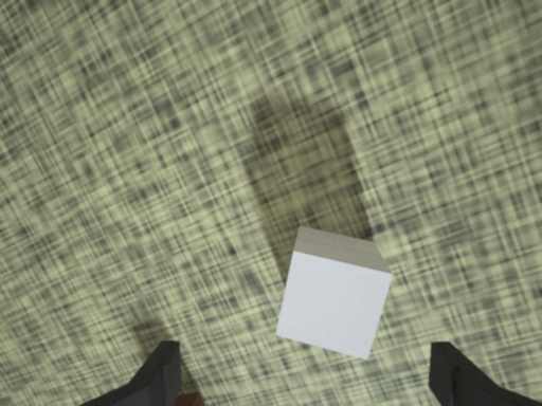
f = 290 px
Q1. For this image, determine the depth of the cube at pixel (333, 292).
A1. 16 cm

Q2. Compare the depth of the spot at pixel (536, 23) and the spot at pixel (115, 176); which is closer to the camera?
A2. the spot at pixel (536, 23)

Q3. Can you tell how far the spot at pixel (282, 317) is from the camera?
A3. 17 cm

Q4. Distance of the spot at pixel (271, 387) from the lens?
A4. 25 cm

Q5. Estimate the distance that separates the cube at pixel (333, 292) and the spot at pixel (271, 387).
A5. 14 cm

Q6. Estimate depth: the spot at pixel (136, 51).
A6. 21 cm

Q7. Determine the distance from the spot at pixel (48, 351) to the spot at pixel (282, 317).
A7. 26 cm

